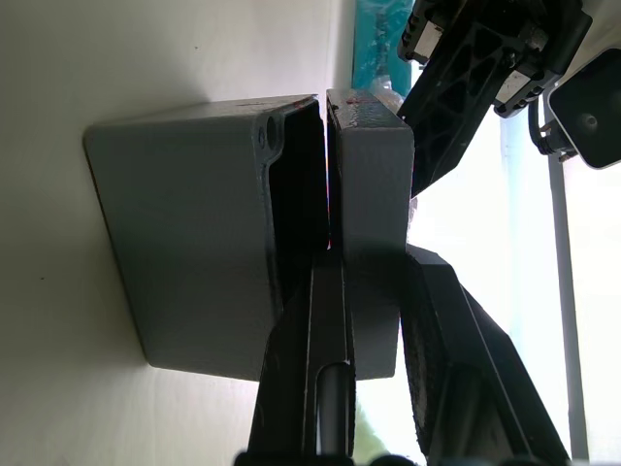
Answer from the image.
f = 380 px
Operator: So how far away from us is the spot at [112, 232] in this picture?
Robot: Looks like 9.0 cm.
Operator: How far off is the spot at [449, 331] from whoever took this picture?
Robot: 6.3 cm or so.
Operator: Does the spot at [504, 333] lie beyond 9.5 cm of the camera? Return a boolean.
Robot: False
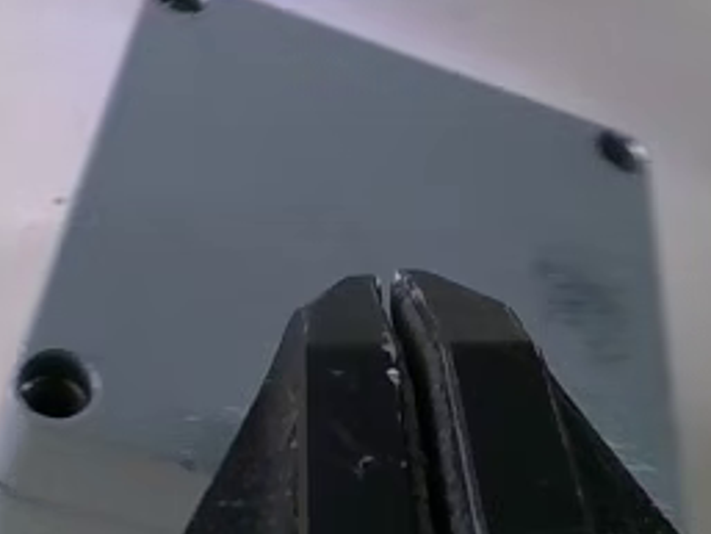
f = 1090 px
Operator: So how far away from us is the spot at [485, 419] in this picture?
Robot: Looks like 7.1 cm.
Operator: How far off is the spot at [385, 402] from whoever took this picture?
Robot: 7.3 cm or so.
Operator: Does the spot at [258, 261] lie beyond 6 cm of the camera? Return a boolean.
Robot: True
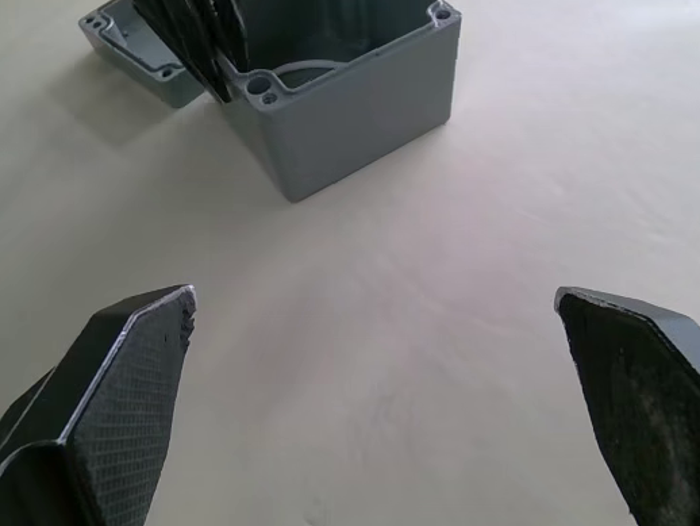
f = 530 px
Operator: So how far away from us is the spot at [358, 173] in this picture?
Robot: Looks like 18.8 cm.
Operator: How far off is the spot at [165, 436] from whoever took this picture?
Robot: 8.7 cm or so.
Operator: Does the spot at [311, 260] lie beyond 40 cm of the camera? Return a boolean.
Robot: False
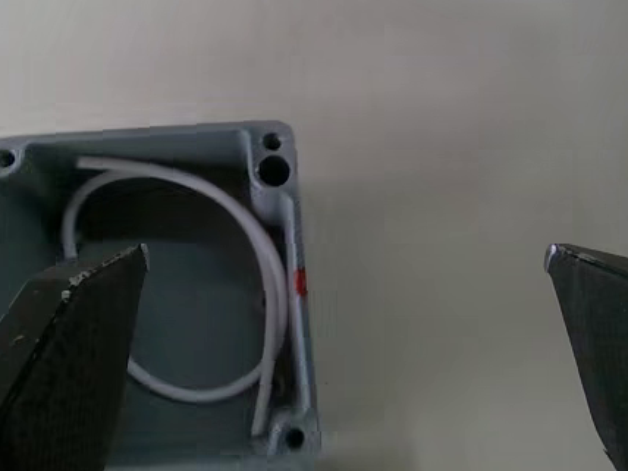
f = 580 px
Operator: So how far away from us is the spot at [99, 263] in this picture?
Robot: Looks like 8.3 cm.
Operator: How far off is the spot at [50, 457] from whoever took this picture?
Robot: 6.3 cm or so.
Operator: Does the spot at [79, 197] lie beyond 9.5 cm of the camera? Return a boolean.
Robot: True
